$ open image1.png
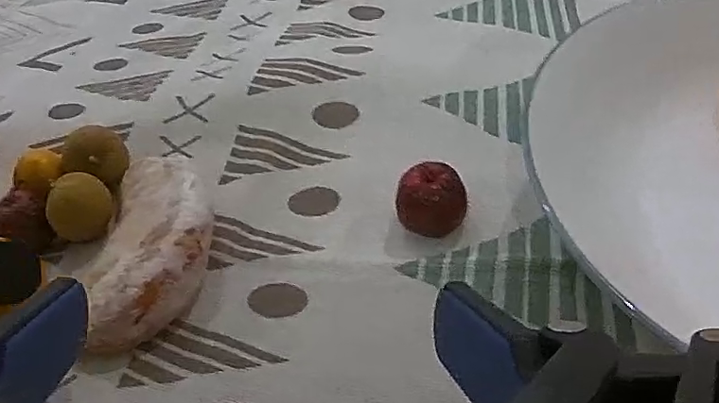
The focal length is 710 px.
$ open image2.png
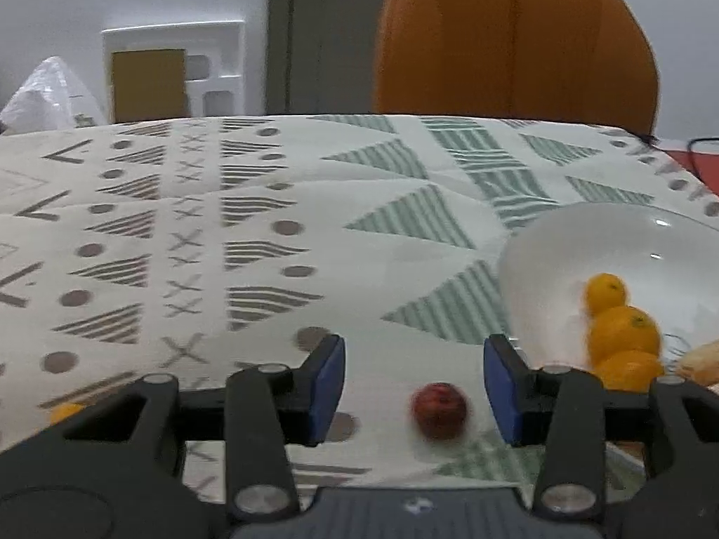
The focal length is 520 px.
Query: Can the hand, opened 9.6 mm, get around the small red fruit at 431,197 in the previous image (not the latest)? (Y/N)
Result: N
